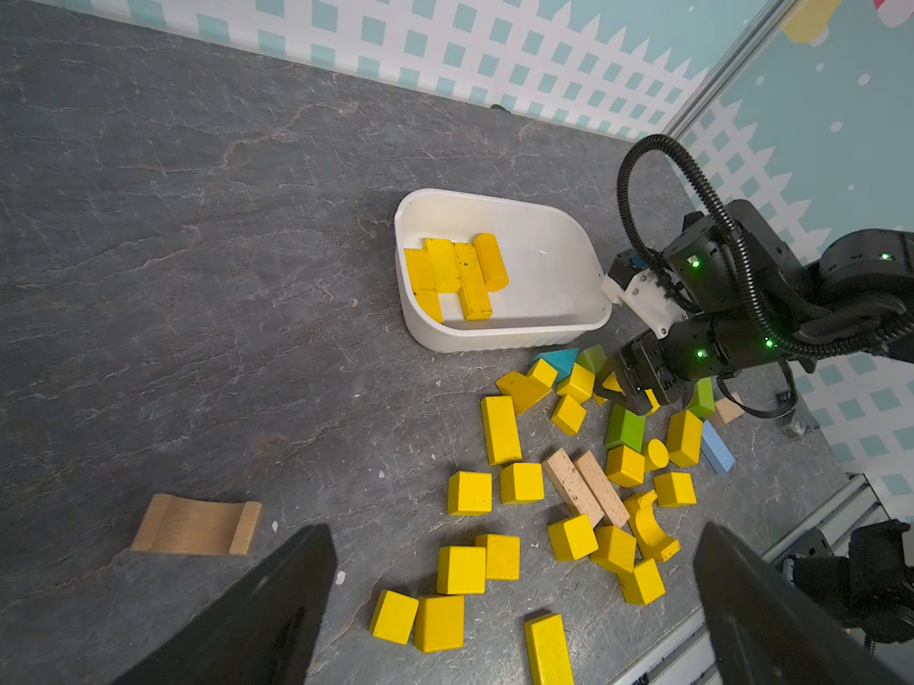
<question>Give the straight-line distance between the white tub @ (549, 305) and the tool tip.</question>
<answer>41.1 centimeters</answer>
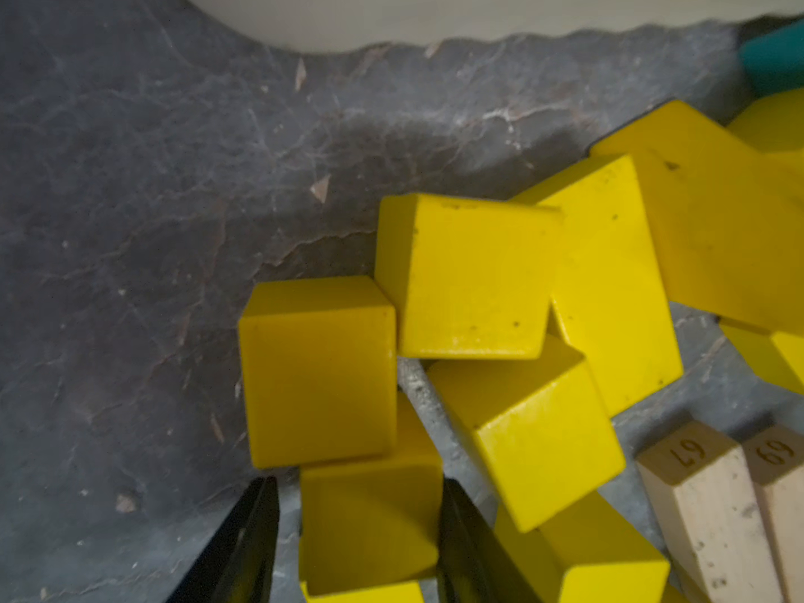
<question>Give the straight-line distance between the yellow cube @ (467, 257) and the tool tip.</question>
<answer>6.5 centimeters</answer>
